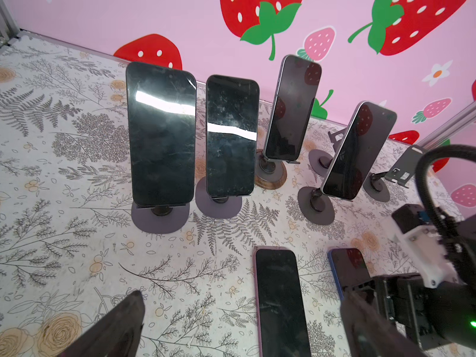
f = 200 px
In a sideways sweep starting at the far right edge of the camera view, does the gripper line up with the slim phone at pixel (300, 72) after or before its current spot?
Before.

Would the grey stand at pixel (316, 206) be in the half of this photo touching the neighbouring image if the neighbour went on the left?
No.

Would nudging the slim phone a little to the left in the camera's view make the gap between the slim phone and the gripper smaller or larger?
Smaller.

